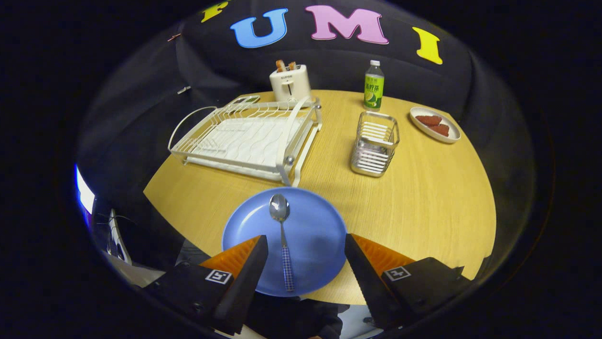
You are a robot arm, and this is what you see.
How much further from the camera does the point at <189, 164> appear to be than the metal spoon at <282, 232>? 187 mm.
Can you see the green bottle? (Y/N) Y.
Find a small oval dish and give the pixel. <435, 124>
